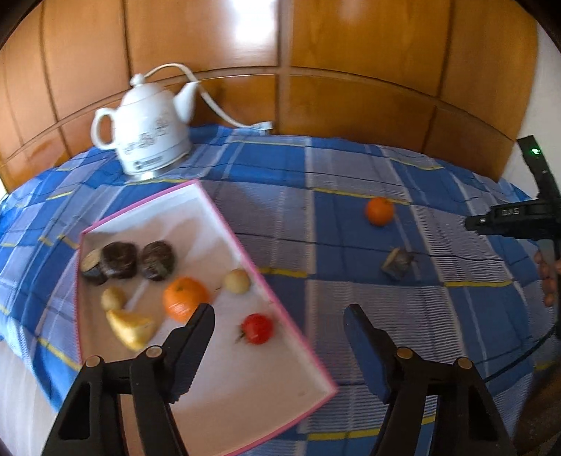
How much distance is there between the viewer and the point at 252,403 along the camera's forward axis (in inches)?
5.28

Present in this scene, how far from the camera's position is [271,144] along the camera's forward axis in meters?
0.449

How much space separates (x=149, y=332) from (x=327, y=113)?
0.528m

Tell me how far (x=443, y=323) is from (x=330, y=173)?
289mm

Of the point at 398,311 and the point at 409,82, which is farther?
the point at 409,82

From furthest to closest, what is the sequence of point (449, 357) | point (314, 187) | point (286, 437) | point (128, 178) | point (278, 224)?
point (128, 178) > point (314, 187) > point (278, 224) > point (449, 357) > point (286, 437)

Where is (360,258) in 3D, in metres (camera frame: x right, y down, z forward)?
(0.093, 0.034, 0.249)

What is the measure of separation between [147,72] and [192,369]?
2.038ft

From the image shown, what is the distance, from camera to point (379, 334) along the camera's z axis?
78 mm

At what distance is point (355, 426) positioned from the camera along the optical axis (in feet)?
0.396

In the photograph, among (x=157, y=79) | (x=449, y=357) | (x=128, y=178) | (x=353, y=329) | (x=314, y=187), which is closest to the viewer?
(x=353, y=329)

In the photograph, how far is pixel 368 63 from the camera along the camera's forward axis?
1.224ft

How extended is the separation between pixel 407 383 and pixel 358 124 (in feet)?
1.798

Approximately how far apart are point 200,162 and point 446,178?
52.4cm

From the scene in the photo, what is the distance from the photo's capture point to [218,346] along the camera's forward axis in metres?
0.167

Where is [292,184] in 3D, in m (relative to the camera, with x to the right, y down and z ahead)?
(0.018, -0.067, 0.345)

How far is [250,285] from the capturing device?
0.657 feet

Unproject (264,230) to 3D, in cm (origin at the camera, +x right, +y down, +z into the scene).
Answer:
(-1.9, 0.2, 27.2)

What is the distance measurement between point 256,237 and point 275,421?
0.634ft

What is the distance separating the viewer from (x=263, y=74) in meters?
0.417

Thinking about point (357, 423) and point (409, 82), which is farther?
point (409, 82)

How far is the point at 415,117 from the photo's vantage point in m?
0.443

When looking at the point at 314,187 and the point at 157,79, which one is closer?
the point at 314,187
